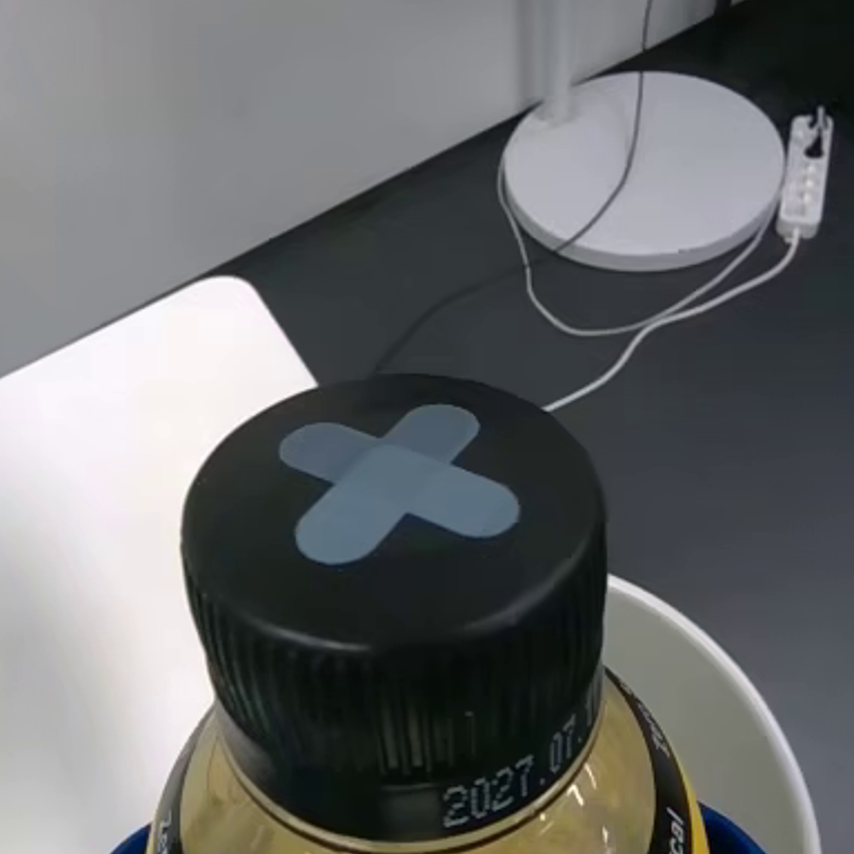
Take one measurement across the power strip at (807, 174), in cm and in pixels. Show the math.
Physical span: about 7.7 cm
Edge pixels: (786, 171), (826, 177)
Apparent span = sqrt((826 - 786)^2 + (177 - 171)^2) = 40 px
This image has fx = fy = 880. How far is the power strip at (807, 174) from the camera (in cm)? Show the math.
Distance from the camera = focal length * physical span / apparent span = 880 * 7.7 / 40 = 169.4 cm
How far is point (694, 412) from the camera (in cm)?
151.6
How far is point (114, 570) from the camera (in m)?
0.624
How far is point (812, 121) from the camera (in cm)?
181.0
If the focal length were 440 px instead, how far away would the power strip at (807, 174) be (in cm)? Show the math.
Distance from the camera = focal length * physical span / apparent span = 440 * 7.7 / 40 = 84.7 cm
